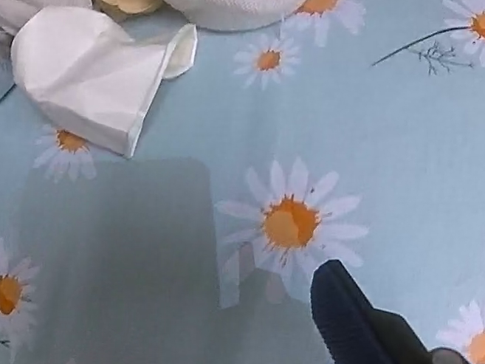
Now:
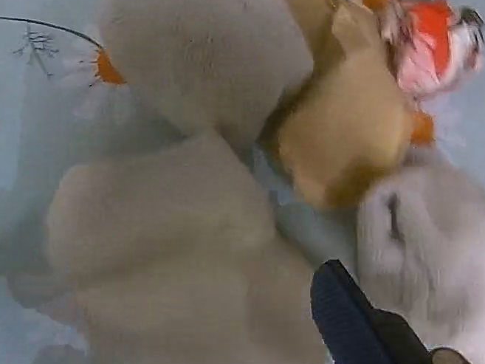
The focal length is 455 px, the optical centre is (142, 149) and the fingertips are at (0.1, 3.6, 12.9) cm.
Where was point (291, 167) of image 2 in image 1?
[114, 4]
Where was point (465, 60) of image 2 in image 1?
out of view
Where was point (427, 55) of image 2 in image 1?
out of view
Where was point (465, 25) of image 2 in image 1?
out of view
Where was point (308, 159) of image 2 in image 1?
out of view
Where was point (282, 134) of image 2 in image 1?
out of view
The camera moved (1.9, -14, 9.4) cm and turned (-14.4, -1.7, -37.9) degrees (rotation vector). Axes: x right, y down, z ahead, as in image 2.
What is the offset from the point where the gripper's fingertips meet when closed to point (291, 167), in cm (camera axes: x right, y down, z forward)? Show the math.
Match in image 1: (114, 4)
Lens distortion: small
Corrected for the turn = (114, 4) rotated by (14.4, 1.7, 37.9) degrees = (270, -107)
Parallax in y = -107 - 167 = -274 px
Pixels from centre = -107 - 149 = -256 px
Depth = (focal length * move down - pixels from centre * move ahead) / parallax = (455 * (-14) - (-256) * 9.4) / (-274) = (-6370 - (-2406.4)) / (-274) = -3963.6 / (-274) = 14.5 cm
Right of the camera ~ 4.9 cm
Down from the camera ~ 0.6 cm
From the fingertips = (right, down, depth) - fingertips = (4.9, 0.6, 14.5) - (0.1, 3.6, 12.9) = (4.8, -3.0, 1.6) cm
Between the fingers? no
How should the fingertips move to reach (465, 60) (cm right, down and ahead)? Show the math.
Match in image 1: out of view, so can't triangulate
Estimated depth ~ 14.3 cm
Right of the camera ~ 12.7 cm
Down from the camera ~ -3.5 cm
From the fingertips = (right, down, depth) - fingertips = (12.7, -3.5, 14.3) - (0.1, 3.6, 12.9) = (12.6, -7.1, 1.4) cm
Between the fingers? no
